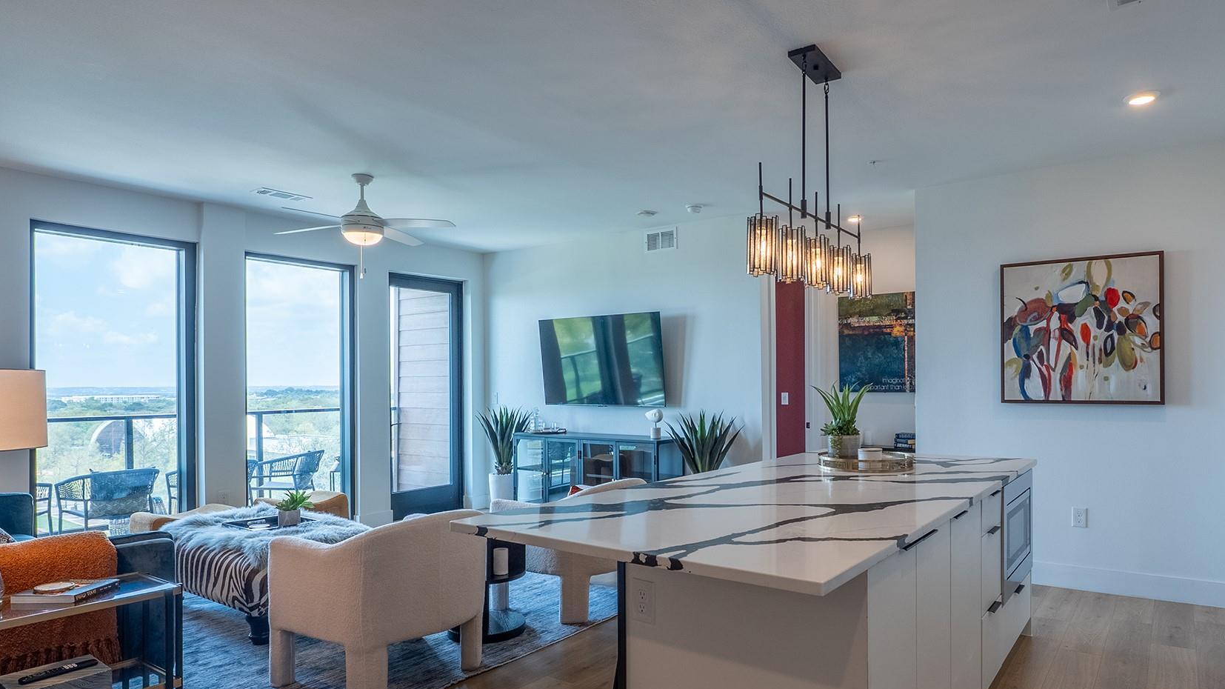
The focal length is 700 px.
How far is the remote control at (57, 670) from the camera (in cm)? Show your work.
Edges: (17, 683), (96, 659)
Actual span across the view ≈ 28.1 cm
Span in pixels = √((96 - 17)² + (683 - 659)²) = 83 px
Distance from the camera = focal length · actual span / span in pixels = 700 · 28.1 / 83 = 237.0 cm
